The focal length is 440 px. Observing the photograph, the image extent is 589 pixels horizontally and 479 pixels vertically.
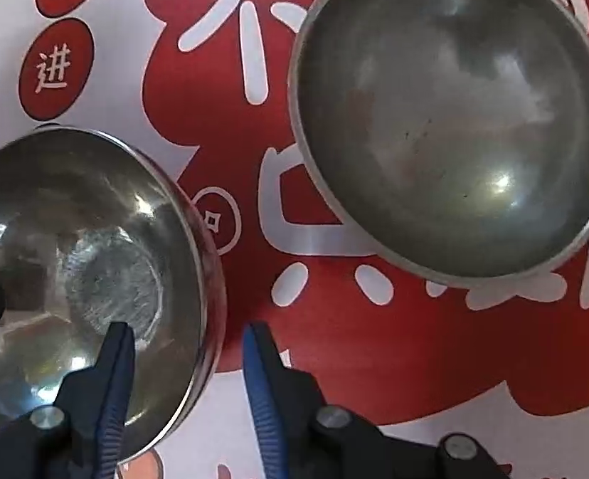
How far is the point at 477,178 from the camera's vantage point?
5.36 inches

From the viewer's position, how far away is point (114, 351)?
97 millimetres

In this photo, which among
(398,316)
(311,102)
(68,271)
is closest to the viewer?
(311,102)

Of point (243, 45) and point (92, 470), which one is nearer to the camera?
point (92, 470)

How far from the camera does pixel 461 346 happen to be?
16.8cm

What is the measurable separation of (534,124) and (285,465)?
0.131 metres

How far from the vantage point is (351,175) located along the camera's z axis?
5.09 inches

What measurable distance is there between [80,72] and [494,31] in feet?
0.656

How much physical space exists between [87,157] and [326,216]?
0.316ft

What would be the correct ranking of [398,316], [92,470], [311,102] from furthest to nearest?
[398,316] → [311,102] → [92,470]

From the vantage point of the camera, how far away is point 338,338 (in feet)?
0.576

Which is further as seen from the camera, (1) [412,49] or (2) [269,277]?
(2) [269,277]

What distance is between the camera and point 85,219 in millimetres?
144

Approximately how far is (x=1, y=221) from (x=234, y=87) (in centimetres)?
11.7

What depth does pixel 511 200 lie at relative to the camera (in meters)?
0.130

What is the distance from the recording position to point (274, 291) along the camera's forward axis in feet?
0.591

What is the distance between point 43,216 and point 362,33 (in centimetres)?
13.3

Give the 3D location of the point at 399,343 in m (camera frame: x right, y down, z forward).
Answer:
(0.044, 0.042, 0.172)

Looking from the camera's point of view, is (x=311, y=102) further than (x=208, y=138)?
No

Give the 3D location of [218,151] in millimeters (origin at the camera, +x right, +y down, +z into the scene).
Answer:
(-33, -39, 187)

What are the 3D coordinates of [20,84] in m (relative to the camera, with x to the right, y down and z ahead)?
(-0.157, -0.093, 0.206)

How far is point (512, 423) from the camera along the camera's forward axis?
0.533 ft

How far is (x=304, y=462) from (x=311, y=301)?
0.106 metres
